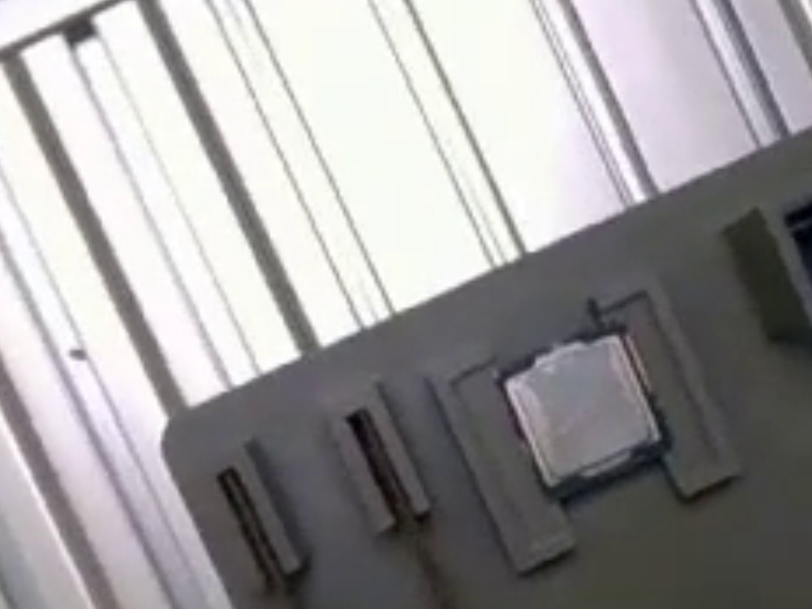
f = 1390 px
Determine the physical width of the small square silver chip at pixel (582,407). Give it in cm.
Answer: 3.3 centimeters
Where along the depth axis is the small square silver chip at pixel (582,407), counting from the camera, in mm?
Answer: 355 millimeters
